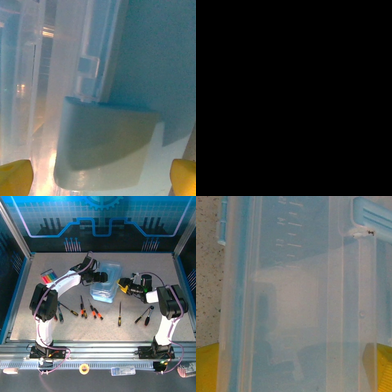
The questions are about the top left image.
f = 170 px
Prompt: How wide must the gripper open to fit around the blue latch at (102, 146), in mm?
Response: The blue latch at (102, 146): about 48 mm.

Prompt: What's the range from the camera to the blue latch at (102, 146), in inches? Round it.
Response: Its depth is about 3 in.

